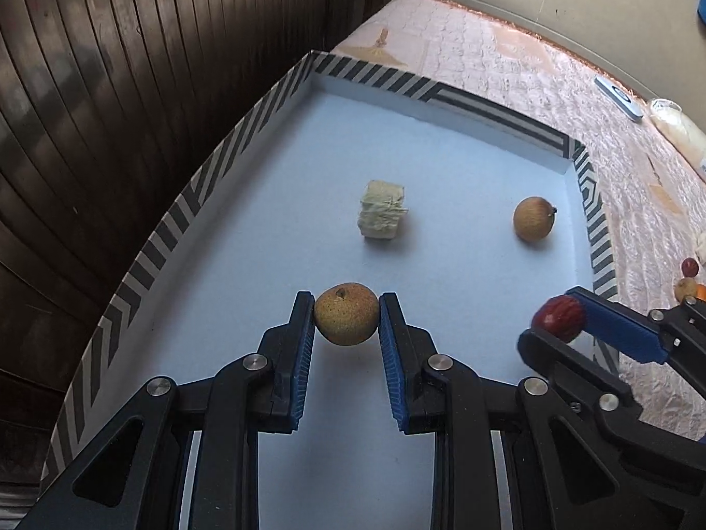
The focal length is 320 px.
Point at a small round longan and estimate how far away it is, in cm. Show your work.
Pixel: (346, 320)
Endpoints: (347, 282), (347, 346)
Size in the image = 346 − 282 = 64 px
Physical size ≈ 2.3 cm
Depth = focal length × physical size ÷ size in the image = 320 × 2.3 ÷ 64 = 11.5 cm
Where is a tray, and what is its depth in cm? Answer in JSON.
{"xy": [168, 241], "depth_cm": 12.9}
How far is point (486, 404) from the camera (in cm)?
6.1
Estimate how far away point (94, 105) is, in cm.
16.7
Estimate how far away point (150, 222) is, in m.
0.279
